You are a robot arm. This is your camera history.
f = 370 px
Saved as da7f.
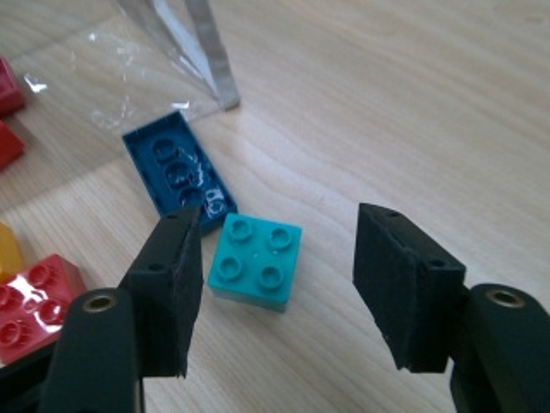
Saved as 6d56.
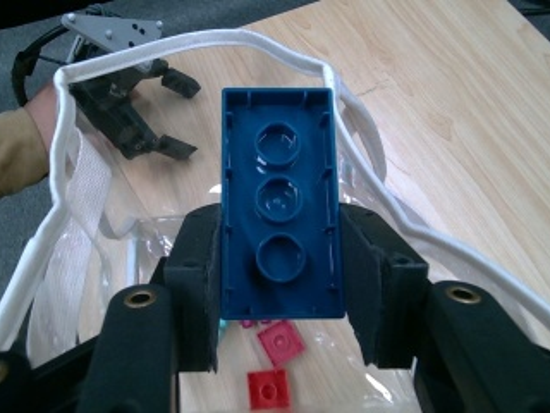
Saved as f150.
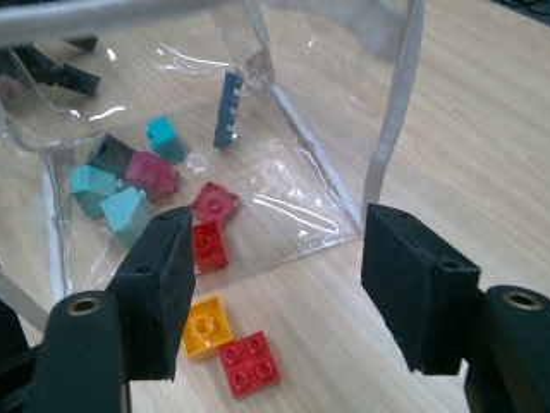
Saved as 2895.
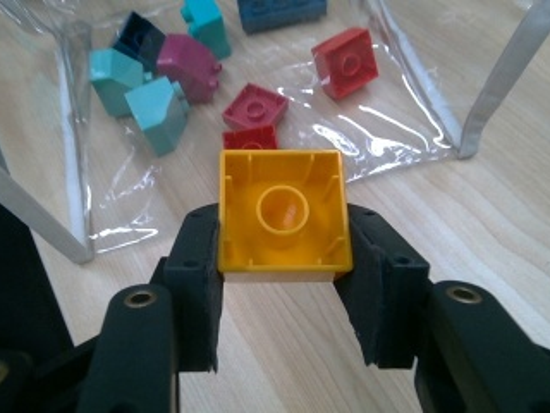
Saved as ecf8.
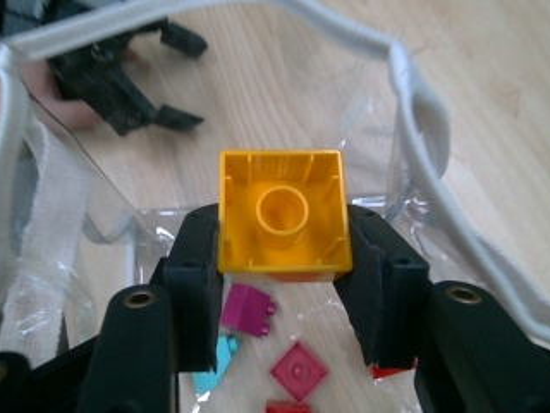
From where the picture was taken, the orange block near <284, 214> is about 11 cm away.
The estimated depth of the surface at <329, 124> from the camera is 34 cm.
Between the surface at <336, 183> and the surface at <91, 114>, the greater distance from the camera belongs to the surface at <91, 114>.
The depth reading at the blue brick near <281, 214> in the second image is 11 cm.
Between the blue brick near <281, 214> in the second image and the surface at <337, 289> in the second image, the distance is 3 cm.
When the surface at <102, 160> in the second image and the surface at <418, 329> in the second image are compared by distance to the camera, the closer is the surface at <418, 329> in the second image.
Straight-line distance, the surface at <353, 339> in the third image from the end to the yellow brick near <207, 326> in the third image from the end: 10 cm.
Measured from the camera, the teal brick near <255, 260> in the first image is 14 cm away.
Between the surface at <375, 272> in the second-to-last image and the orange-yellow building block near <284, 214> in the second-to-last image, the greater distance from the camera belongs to the orange-yellow building block near <284, 214> in the second-to-last image.
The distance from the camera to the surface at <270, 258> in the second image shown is 10 cm.
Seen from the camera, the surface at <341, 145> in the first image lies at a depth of 19 cm.
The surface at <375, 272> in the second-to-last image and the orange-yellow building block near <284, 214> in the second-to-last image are 4 cm apart.
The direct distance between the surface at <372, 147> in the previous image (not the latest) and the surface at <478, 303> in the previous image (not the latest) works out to 18 cm.
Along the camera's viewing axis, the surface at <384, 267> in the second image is 8 cm out.
